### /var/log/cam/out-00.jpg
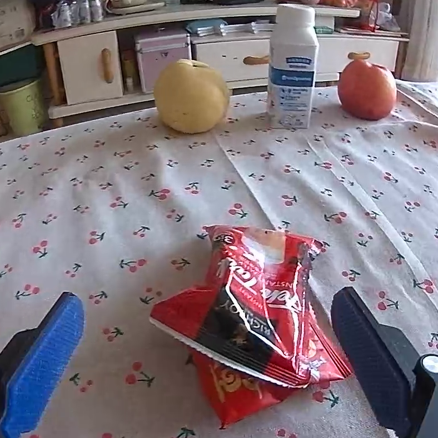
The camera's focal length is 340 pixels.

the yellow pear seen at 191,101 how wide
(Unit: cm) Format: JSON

{"value_cm": 8.1}

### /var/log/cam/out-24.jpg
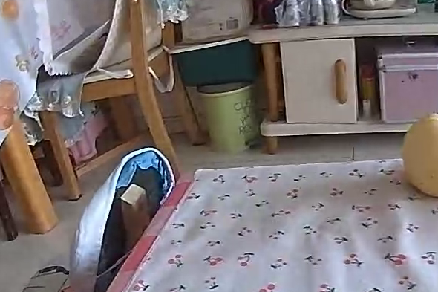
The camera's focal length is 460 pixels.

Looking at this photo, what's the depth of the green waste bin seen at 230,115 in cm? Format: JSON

{"value_cm": 161.2}

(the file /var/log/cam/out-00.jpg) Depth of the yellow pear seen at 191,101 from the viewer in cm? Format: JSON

{"value_cm": 33.0}

